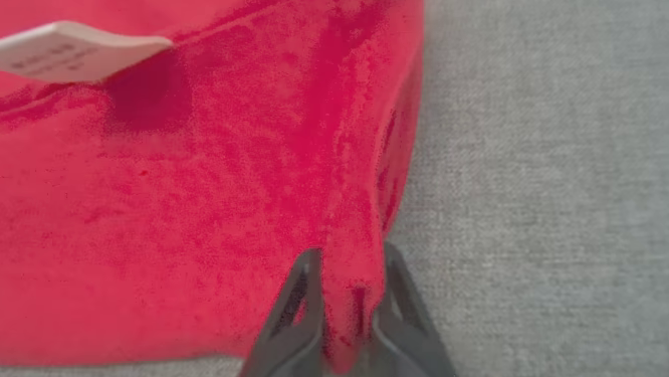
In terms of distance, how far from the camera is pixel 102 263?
126mm

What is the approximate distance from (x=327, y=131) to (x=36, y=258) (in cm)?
8.5

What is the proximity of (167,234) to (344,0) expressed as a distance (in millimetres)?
76

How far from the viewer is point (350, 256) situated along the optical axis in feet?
0.320

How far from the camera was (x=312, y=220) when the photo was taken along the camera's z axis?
11.3cm

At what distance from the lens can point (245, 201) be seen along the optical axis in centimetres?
12.1

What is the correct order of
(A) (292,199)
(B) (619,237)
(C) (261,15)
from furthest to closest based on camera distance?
(C) (261,15) → (A) (292,199) → (B) (619,237)

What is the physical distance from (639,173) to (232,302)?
9.1 centimetres

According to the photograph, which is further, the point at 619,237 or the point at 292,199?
the point at 292,199

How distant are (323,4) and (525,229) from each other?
0.256ft

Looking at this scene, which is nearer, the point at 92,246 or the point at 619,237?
the point at 619,237

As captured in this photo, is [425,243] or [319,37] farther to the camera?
[319,37]

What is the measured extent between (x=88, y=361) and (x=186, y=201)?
4.5 centimetres

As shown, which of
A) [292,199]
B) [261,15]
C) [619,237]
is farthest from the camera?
[261,15]

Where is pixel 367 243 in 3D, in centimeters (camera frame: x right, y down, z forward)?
(0.6, 1.1, 9.9)

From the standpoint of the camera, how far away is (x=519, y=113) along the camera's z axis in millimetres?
114

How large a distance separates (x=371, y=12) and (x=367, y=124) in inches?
1.37

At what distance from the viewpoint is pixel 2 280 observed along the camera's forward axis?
13.3 cm

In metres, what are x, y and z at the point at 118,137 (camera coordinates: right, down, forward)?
(-0.060, -0.014, 0.140)

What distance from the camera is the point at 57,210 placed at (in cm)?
13.5

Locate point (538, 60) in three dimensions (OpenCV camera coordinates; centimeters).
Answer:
(4.8, -3.0, 11.8)

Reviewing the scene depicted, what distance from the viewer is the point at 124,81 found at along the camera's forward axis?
0.482 ft

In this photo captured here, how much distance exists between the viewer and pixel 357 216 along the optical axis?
0.340 ft
